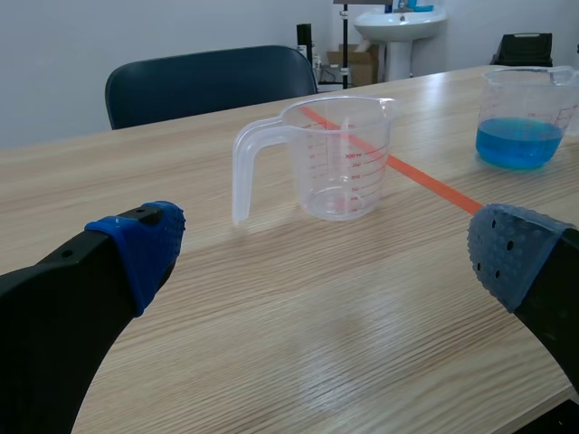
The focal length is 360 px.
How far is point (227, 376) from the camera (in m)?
0.188
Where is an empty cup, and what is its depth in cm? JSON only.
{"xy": [339, 158], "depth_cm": 26.6}
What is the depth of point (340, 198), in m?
0.293
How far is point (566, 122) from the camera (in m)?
0.346
